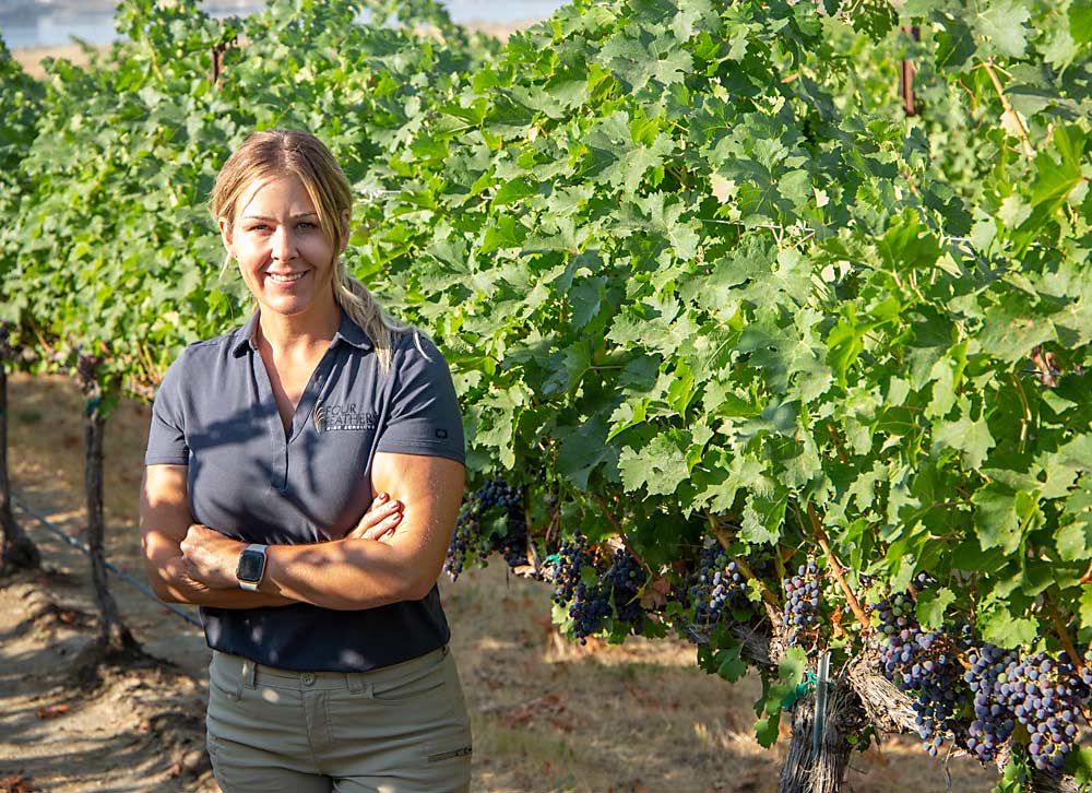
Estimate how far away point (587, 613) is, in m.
3.535
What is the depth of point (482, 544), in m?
3.881
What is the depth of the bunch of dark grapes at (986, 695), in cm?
259.2
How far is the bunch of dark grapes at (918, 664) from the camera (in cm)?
273.2
